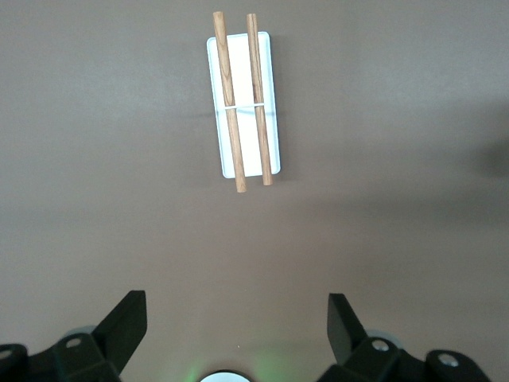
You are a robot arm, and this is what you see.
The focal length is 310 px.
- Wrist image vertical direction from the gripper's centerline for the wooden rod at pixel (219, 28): up
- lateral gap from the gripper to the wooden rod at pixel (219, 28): left: 3.8 centimetres
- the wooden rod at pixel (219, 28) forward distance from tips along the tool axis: 25.6 centimetres
